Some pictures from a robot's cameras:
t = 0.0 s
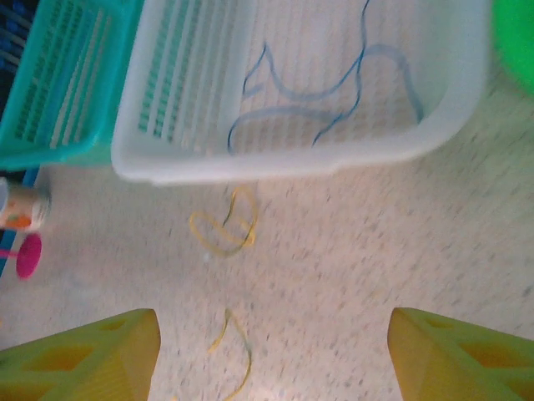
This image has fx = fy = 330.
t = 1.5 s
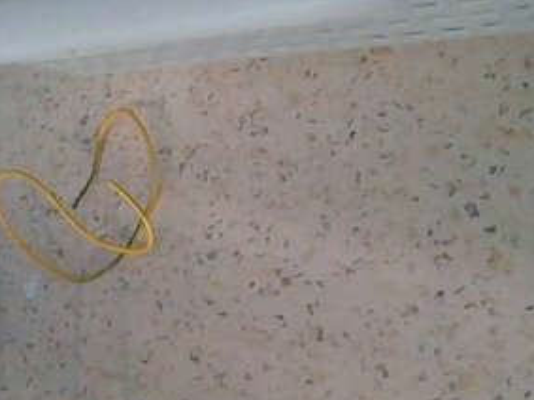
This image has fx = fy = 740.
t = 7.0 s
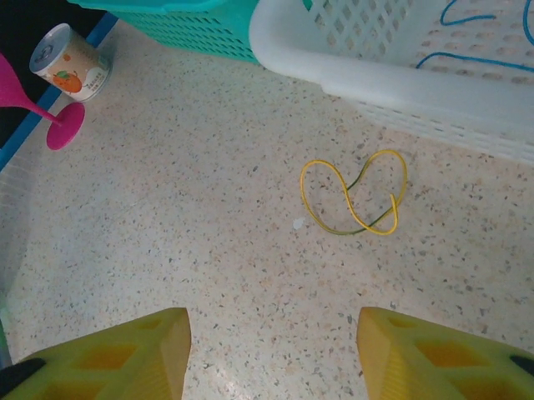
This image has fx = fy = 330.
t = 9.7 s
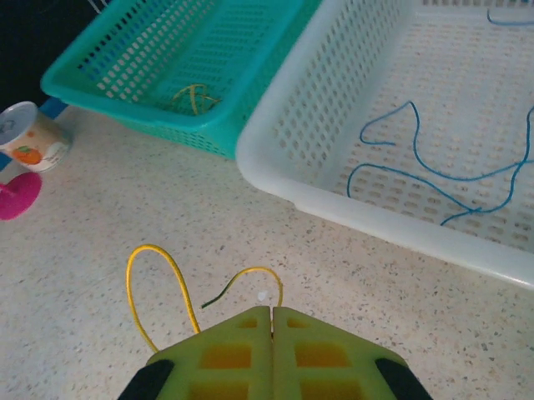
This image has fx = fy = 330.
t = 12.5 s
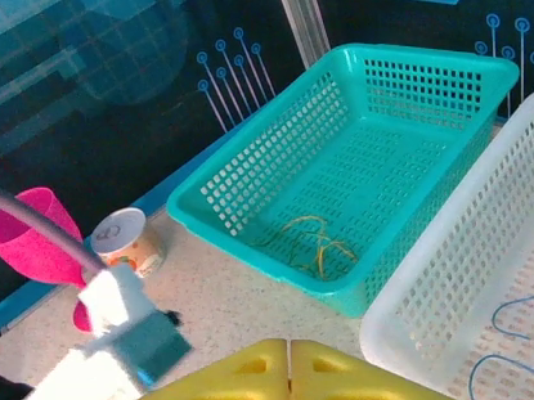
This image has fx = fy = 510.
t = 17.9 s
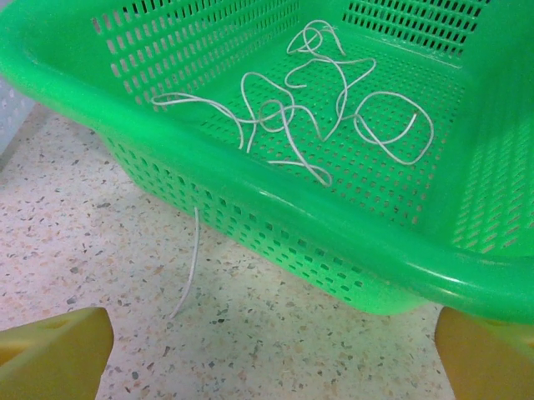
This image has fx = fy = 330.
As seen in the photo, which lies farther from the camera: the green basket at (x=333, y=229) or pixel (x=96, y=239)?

Pixel (x=96, y=239)

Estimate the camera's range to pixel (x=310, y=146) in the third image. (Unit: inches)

9.9 inches

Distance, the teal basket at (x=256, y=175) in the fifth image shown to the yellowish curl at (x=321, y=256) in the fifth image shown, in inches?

5.5 inches

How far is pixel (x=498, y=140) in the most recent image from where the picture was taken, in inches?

8.1 inches

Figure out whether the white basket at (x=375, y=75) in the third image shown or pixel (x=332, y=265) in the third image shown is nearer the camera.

The white basket at (x=375, y=75) in the third image shown

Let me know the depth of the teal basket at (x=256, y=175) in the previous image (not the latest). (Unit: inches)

25.0 inches

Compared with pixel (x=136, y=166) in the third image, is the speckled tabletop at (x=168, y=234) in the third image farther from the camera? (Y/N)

N

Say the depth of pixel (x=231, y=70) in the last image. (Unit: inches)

10.7 inches

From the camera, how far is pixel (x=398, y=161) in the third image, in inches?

8.5 inches

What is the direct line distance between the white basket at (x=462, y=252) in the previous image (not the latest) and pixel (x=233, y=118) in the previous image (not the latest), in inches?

20.0 inches

